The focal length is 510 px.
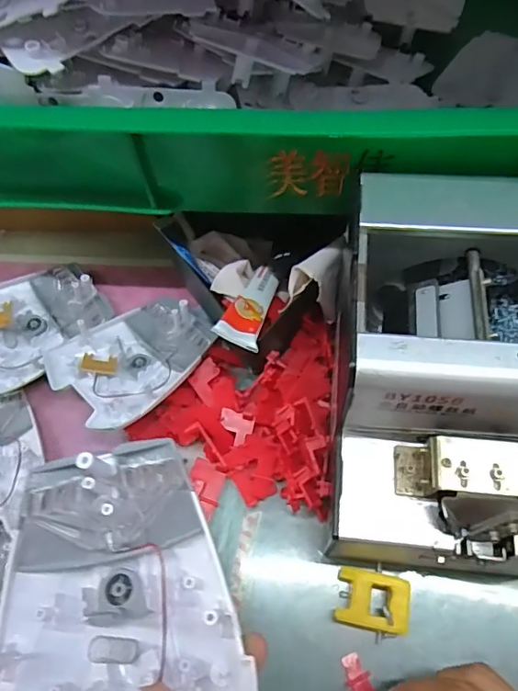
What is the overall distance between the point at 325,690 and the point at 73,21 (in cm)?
38.2

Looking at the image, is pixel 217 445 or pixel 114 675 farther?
pixel 217 445

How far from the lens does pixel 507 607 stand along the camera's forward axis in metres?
0.302

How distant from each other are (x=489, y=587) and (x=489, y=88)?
0.318 metres

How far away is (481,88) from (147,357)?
0.294m

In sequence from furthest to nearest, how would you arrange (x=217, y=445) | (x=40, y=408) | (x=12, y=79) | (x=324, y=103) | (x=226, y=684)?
(x=40, y=408)
(x=217, y=445)
(x=324, y=103)
(x=12, y=79)
(x=226, y=684)

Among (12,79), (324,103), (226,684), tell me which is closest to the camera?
(226,684)

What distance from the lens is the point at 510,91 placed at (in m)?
0.338

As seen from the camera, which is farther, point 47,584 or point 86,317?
point 86,317

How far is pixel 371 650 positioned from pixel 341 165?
273mm

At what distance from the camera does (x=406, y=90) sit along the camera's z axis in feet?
1.051

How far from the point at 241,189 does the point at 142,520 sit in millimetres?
238

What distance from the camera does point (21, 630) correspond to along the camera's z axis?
20.0cm

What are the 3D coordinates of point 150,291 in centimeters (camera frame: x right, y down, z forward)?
(-8.9, -4.4, 41.9)

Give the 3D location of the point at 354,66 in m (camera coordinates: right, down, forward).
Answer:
(0.062, -0.181, 0.333)

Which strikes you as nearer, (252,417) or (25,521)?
(25,521)

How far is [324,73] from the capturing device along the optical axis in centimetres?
32.9

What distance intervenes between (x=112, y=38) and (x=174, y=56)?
0.108 feet

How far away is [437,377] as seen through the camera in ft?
0.712

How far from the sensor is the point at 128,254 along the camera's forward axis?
1.422ft

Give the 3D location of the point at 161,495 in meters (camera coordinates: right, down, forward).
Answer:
(-0.041, 0.062, 0.213)

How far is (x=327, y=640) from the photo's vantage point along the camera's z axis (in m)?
0.295

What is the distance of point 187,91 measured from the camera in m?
0.277
